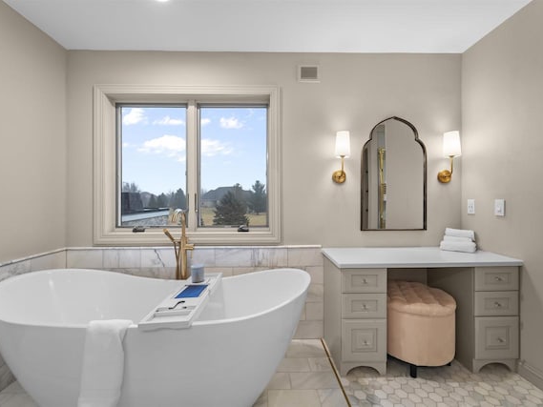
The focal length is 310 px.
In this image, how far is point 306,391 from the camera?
183 centimetres

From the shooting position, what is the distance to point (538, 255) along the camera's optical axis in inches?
74.0

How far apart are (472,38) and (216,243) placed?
253cm

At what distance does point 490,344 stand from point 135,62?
327cm

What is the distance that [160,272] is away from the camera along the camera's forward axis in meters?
2.46

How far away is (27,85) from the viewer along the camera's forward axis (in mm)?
2059

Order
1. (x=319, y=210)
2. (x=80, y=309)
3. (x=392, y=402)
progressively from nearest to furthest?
(x=392, y=402) → (x=80, y=309) → (x=319, y=210)

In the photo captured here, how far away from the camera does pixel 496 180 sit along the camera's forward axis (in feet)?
7.19

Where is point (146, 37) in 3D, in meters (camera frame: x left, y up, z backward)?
(0.93, 1.23, -2.27)

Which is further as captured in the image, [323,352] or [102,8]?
[323,352]

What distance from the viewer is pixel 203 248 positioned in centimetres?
248

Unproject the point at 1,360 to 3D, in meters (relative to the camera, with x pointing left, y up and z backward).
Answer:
(1.66, -0.97, -1.87)

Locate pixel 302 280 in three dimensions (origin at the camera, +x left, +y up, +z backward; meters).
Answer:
(-0.19, -0.48, -1.90)

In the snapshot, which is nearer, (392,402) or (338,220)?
(392,402)

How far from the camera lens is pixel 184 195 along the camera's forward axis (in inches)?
105

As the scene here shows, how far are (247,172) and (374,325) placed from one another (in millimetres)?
1558

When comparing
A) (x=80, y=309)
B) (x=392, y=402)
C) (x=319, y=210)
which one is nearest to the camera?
(x=392, y=402)

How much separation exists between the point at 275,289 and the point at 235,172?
1.11 meters

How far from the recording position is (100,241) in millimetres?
2436

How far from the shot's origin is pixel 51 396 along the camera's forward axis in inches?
53.3

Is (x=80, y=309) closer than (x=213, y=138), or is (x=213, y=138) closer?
(x=80, y=309)

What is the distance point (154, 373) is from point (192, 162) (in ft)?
5.53

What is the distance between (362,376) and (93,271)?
1.96 metres
